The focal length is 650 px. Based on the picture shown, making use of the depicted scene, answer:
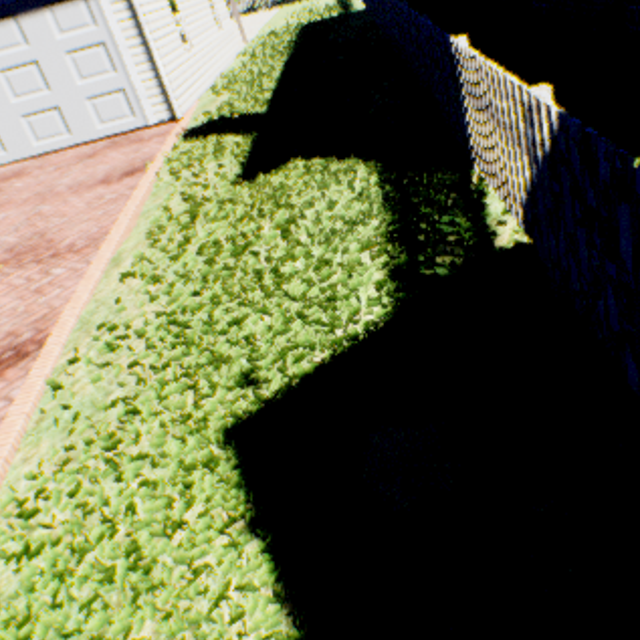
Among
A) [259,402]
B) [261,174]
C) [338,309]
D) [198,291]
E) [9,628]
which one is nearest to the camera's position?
[9,628]

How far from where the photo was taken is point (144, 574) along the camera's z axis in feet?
12.4

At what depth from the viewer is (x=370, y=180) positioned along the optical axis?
7288mm

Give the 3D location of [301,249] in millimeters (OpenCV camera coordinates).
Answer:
(-152, -687, 6287)

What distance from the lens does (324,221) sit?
22.6 ft

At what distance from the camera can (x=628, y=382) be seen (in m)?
3.19

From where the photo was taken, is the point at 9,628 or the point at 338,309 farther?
the point at 338,309

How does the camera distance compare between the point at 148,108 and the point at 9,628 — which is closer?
the point at 9,628

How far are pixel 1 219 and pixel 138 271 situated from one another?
198 inches

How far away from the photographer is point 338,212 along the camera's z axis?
22.3ft

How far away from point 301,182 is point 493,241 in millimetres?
3103

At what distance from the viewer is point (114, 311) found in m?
6.58

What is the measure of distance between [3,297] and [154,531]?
15.8ft

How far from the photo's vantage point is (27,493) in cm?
473

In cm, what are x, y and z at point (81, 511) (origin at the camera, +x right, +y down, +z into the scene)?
(-154, 125, 438)

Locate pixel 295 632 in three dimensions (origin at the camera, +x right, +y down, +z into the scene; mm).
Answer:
(-105, 1519, 3167)

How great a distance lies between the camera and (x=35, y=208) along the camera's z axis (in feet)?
35.6

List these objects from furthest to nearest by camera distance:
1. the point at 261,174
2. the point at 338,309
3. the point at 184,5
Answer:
1. the point at 184,5
2. the point at 261,174
3. the point at 338,309

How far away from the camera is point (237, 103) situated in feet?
43.4

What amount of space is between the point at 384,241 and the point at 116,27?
33.1 feet

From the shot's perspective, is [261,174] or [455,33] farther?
[455,33]

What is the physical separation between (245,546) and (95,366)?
270cm

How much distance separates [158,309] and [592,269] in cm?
417
